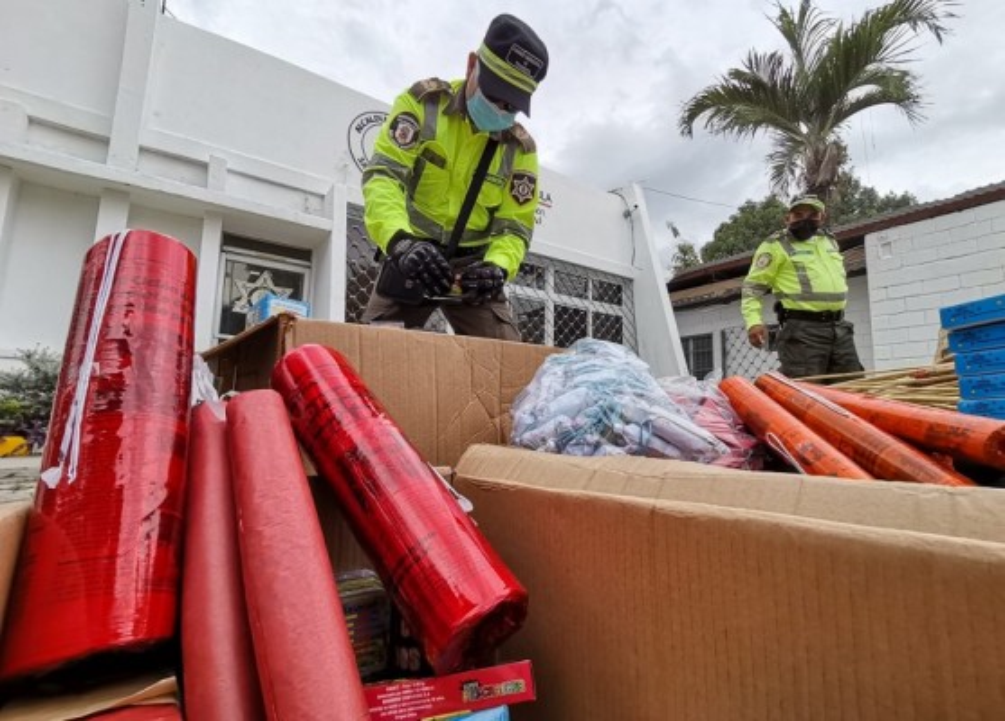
The real-world width of the firework package with label located at (x=403, y=514) is close to 0.117m.
From where the picture was taken, the dark trousers located at (x=453, y=312) is about 1.668m away.
The clear plastic bag located at (x=605, y=410) is at a depth of 1.001m.
